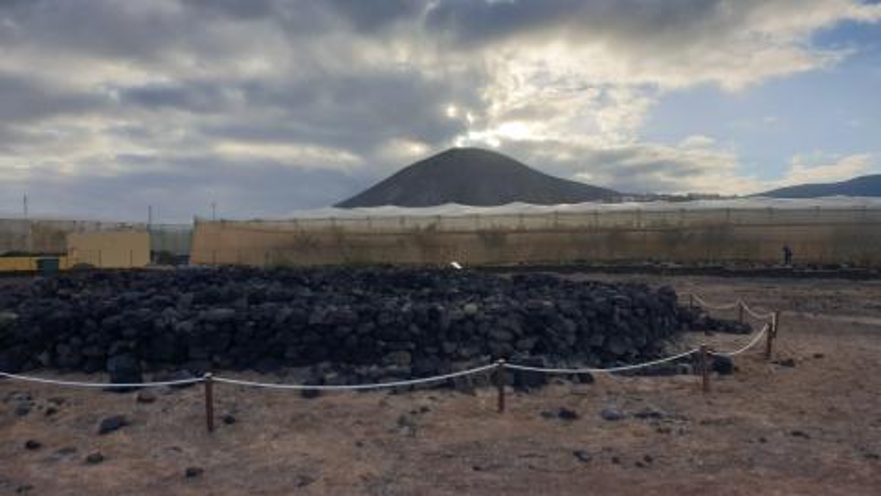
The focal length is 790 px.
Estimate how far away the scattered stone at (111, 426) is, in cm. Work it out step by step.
Edge pixels: (97, 430), (127, 418)
Actual span ≈ 40.6 cm
Apparent span = √((127 - 97)² + (430 - 418)²) = 32 px
Depth = focal length · actual span / apparent span = 790 · 40.6 / 32 = 1002.3 cm
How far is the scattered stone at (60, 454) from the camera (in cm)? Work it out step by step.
Edge pixels: (46, 457), (76, 453)
Actual span ≈ 35.1 cm
Apparent span = √((76 - 46)² + (457 - 453)²) = 30 px
Depth = focal length · actual span / apparent span = 790 · 35.1 / 30 = 924.3 cm
